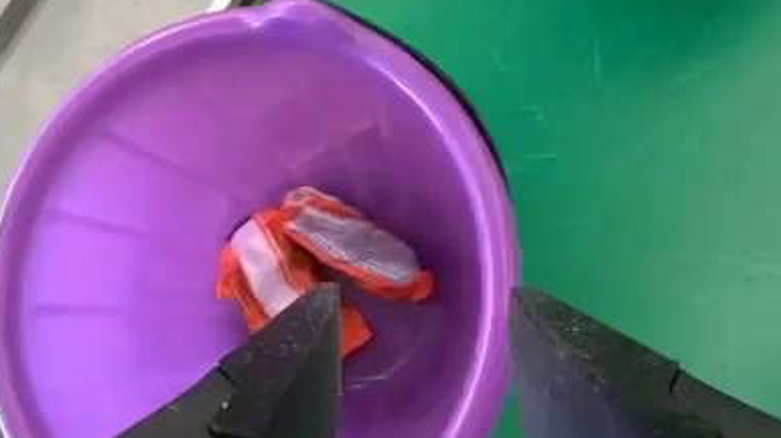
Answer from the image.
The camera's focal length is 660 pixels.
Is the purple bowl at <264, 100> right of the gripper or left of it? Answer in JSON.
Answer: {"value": "left"}
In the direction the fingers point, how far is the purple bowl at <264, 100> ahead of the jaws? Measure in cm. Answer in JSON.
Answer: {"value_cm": 14}
